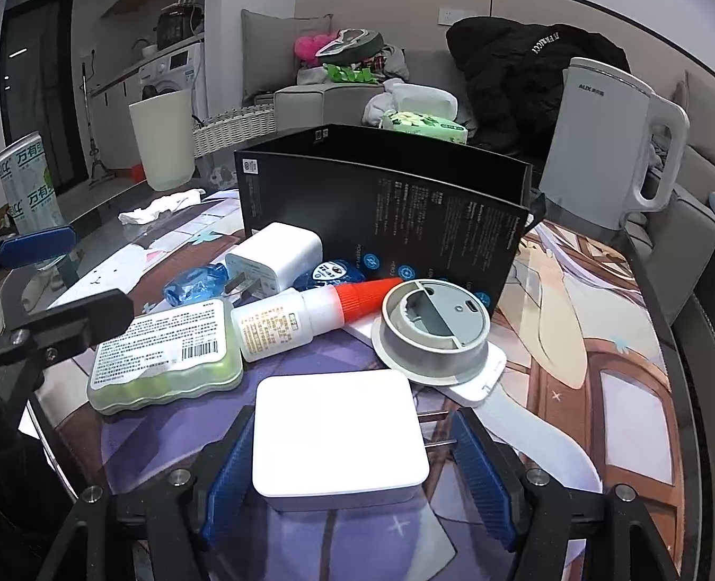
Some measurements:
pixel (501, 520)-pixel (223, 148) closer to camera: pixel (501, 520)
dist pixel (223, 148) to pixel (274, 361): 21 inches
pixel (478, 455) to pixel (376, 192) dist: 5 inches
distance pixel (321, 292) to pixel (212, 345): 2 inches
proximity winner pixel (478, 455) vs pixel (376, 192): pixel (478, 455)
